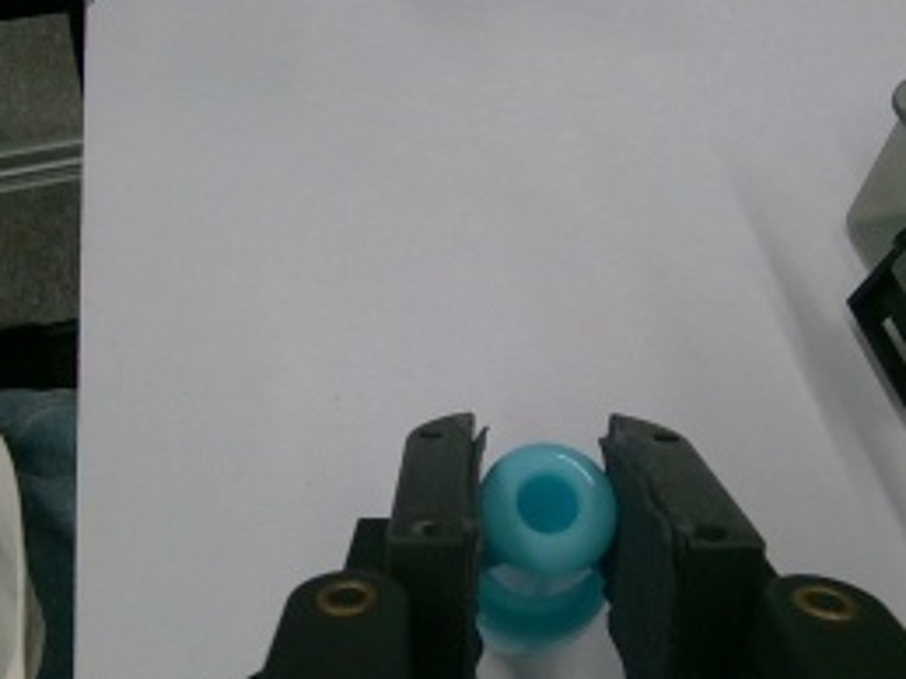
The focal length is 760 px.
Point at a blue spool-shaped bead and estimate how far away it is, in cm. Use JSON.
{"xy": [543, 488], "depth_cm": 9.3}
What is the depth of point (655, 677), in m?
0.08
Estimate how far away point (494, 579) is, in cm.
9.3
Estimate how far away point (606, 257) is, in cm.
16.9
